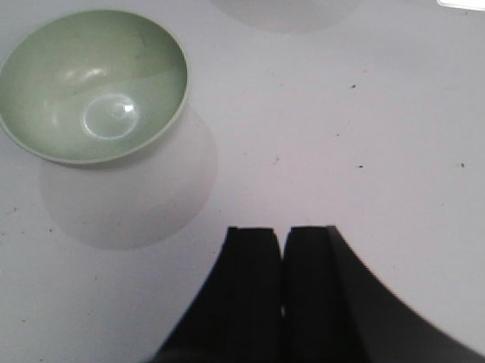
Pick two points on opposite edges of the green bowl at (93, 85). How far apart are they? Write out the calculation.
Real size ≈ 12.4 cm
Edge pixels: (92, 10), (92, 162)
Size in pixels = 162 - 10 = 152 px
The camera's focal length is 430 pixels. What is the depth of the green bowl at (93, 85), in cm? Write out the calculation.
Depth = focal length * real size / size in pixels = 430 * 12.4 / 152 = 35.1 cm
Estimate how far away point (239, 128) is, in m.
0.371
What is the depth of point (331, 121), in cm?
38.1
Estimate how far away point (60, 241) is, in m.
0.317
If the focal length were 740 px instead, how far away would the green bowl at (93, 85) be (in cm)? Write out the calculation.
Depth = focal length * real size / size in pixels = 740 * 12.4 / 152 = 60.4 cm
